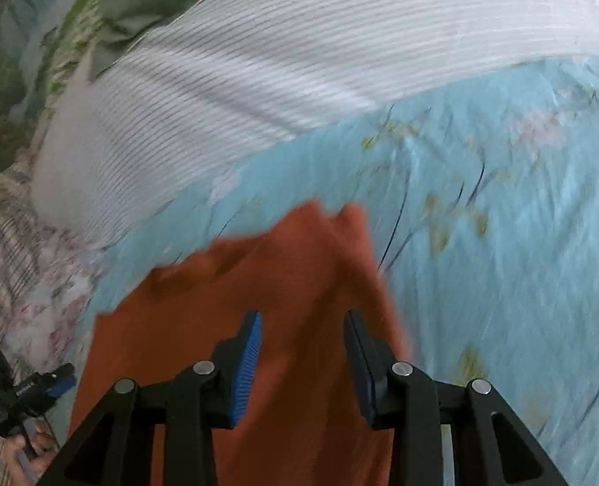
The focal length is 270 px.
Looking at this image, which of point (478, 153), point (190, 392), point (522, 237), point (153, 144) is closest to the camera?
point (190, 392)

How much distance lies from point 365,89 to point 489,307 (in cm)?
30.1

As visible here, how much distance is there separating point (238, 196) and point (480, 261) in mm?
297

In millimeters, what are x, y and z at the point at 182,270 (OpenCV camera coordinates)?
(-142, 33, 309)

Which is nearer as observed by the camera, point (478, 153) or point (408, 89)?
point (478, 153)

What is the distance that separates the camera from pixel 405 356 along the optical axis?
0.139 meters

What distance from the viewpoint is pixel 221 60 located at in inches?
11.47

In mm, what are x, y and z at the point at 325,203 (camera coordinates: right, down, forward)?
(25, -37, 257)

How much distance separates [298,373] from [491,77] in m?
0.377

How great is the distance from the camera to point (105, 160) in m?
0.399

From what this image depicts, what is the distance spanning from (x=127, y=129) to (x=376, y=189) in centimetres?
40.0

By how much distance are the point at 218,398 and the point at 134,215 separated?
21.80 inches

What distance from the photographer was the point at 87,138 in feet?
1.188

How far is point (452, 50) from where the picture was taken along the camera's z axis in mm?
243

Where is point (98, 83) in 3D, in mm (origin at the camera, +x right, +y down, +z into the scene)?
(-323, -259, 290)

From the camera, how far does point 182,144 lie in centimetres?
38.1

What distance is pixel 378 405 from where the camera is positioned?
67mm

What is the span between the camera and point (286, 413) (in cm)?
14.7

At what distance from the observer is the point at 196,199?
1.330 feet

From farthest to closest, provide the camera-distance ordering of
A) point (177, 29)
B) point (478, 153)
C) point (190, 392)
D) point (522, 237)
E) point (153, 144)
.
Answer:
point (153, 144), point (177, 29), point (478, 153), point (522, 237), point (190, 392)

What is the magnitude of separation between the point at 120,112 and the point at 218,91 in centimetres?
17.6

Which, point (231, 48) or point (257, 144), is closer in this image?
point (231, 48)

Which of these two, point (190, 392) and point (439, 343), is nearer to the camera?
point (190, 392)
